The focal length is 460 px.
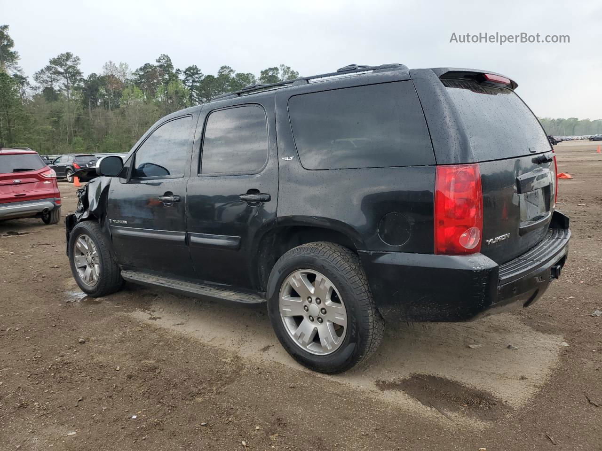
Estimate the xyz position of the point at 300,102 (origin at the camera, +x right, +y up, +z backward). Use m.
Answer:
(0.00, 0.85, -3.18)

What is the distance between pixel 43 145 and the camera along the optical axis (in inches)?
2277

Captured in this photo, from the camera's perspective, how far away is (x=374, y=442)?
7.68ft

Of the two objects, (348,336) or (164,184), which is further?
(164,184)

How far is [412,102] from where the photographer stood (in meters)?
2.66

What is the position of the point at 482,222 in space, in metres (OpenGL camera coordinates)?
(0.99, 0.01, -2.52)

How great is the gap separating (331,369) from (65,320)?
2661 millimetres

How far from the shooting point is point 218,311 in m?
4.32

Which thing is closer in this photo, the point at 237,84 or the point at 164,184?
the point at 164,184

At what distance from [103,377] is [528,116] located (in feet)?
11.5

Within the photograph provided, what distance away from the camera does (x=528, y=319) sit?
3.89m

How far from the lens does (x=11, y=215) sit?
28.8ft

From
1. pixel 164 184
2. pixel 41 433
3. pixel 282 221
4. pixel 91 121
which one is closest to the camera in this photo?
pixel 41 433

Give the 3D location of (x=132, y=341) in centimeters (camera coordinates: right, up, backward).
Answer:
(-135, -93, -370)

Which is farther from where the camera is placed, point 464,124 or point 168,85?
point 168,85

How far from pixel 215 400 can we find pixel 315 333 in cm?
76

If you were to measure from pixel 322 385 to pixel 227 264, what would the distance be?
3.82 ft

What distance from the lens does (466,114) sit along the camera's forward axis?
8.77 feet

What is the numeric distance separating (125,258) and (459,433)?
3.32 meters

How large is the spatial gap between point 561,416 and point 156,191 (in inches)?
131

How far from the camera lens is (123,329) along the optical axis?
3959 mm

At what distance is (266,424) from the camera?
8.30 ft

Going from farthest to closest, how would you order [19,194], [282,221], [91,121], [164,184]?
[91,121], [19,194], [164,184], [282,221]
